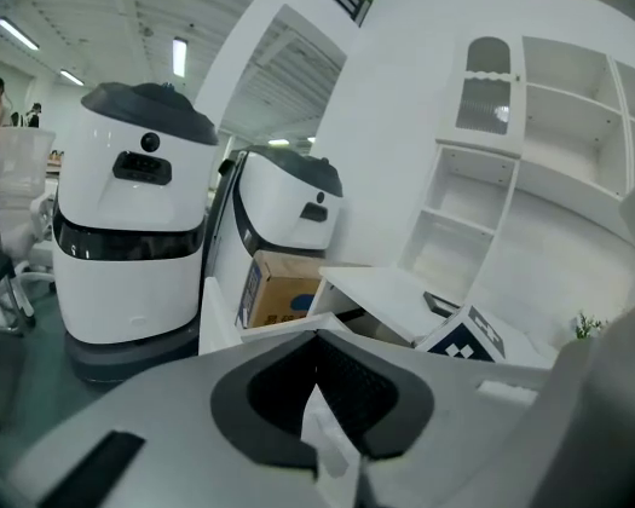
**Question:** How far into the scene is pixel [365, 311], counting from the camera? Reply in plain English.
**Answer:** Along the camera's viewing axis, pixel [365, 311] is 66.3 centimeters out.

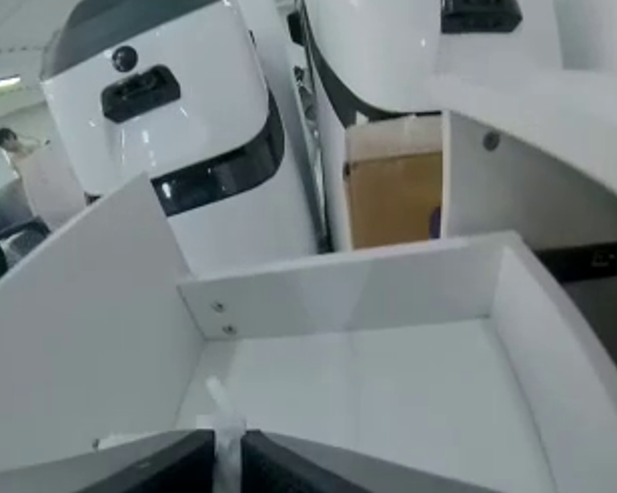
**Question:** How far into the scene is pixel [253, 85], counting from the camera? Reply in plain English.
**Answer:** Along the camera's viewing axis, pixel [253, 85] is 63.1 centimeters out.

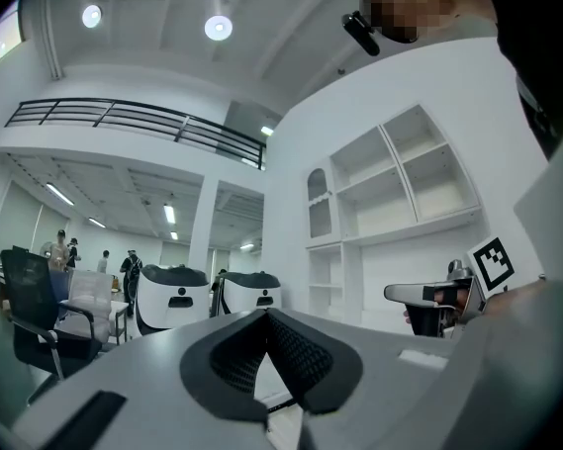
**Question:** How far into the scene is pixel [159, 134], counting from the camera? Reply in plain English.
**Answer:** Along the camera's viewing axis, pixel [159, 134] is 182.5 centimeters out.

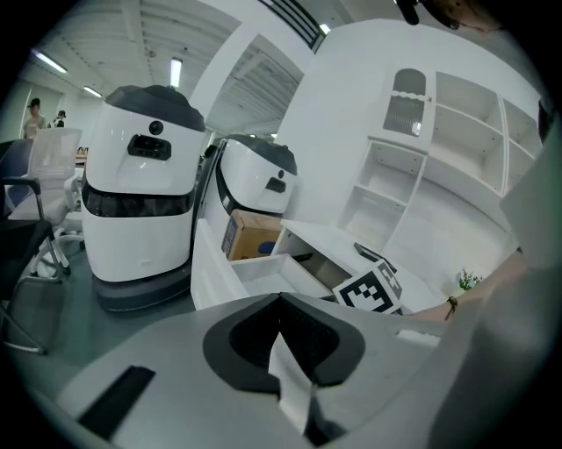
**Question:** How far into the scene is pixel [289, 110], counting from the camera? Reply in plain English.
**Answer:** Along the camera's viewing axis, pixel [289, 110] is 130.8 centimeters out.

